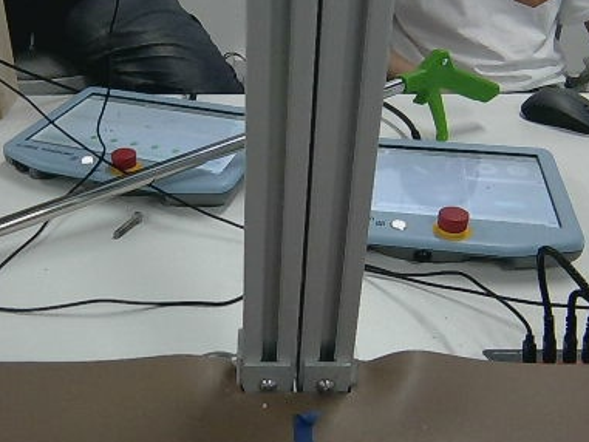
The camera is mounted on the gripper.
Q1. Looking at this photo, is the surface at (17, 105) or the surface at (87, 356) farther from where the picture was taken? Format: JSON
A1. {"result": "surface at (17, 105)"}

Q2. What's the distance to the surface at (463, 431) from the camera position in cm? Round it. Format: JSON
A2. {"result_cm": 40}

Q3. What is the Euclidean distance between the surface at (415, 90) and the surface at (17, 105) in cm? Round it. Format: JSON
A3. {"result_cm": 57}

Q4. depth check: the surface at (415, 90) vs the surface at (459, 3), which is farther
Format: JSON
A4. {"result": "surface at (459, 3)"}

